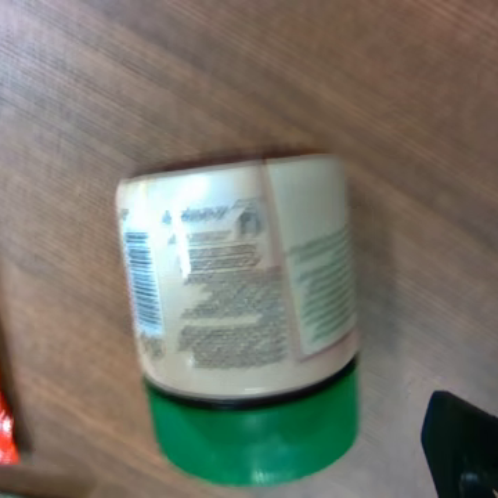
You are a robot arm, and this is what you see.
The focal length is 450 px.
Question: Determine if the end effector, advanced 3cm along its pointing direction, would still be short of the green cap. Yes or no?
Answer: no

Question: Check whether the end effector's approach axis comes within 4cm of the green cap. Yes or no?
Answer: yes

